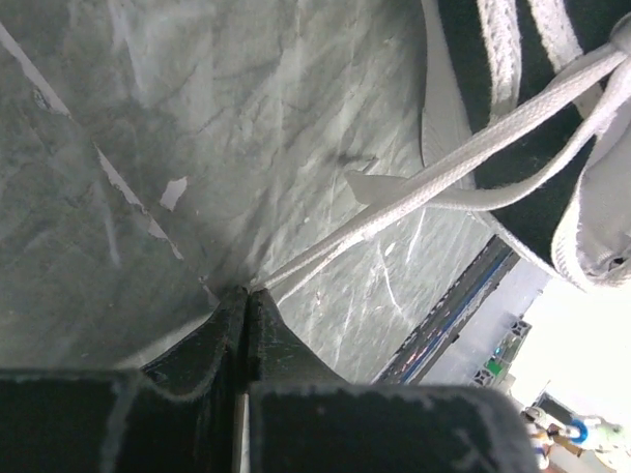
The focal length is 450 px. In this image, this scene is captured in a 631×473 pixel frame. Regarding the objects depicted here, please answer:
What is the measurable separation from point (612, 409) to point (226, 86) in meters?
2.434

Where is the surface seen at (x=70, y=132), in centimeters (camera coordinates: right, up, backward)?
(-4.8, 2.0, -8.3)

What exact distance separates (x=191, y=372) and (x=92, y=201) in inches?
1.75

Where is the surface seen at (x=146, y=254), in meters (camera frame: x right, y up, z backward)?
(-0.044, -0.005, -0.112)

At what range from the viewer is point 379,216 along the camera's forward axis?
0.137 meters

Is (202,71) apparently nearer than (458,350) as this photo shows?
Yes

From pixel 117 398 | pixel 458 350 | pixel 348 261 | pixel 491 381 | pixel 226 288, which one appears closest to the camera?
pixel 117 398

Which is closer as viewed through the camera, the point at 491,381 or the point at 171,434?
the point at 171,434

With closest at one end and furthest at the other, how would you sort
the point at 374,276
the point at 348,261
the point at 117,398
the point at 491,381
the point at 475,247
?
the point at 117,398 < the point at 348,261 < the point at 374,276 < the point at 475,247 < the point at 491,381

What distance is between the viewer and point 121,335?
11.9 centimetres

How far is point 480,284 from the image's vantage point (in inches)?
16.44

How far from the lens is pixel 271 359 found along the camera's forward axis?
0.086m

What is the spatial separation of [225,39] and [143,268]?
6.0cm

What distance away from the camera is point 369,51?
0.140 meters

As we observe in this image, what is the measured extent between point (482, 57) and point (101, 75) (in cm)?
10.2

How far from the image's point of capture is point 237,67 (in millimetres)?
106

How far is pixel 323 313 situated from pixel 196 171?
0.384 ft

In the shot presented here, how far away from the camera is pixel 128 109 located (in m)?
0.090

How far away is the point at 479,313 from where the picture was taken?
1.665ft

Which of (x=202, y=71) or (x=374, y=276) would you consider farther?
(x=374, y=276)

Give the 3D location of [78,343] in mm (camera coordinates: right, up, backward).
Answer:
(-61, -27, -109)

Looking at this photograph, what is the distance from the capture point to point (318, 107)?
5.32 inches

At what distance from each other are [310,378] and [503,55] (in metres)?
0.099
